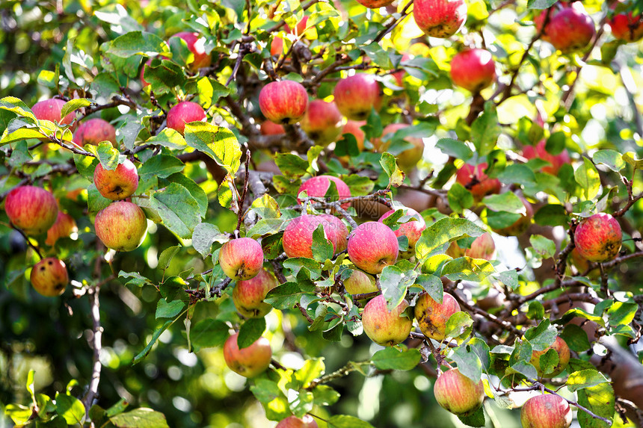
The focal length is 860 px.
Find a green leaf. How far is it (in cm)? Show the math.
Location: (396, 358)
Edges: (371, 359), (421, 358)
Size in the image = √((421 - 371)² + (359 - 358)²) = 50 px
Physical size ≈ 6.1 cm
Distance = focal length × physical size / size in the image = 860 × 6.1 / 50 = 104.9 cm
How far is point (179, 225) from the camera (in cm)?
97.7
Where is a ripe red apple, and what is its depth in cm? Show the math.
Location: (31, 209)
Edges: (7, 197), (55, 220)
Size in the image = √((55 - 7)² + (220 - 197)²) = 53 px
Physical size ≈ 7.7 cm
Distance = focal length × physical size / size in the image = 860 × 7.7 / 53 = 124.9 cm
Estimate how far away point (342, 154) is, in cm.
129.2
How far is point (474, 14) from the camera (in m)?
1.339
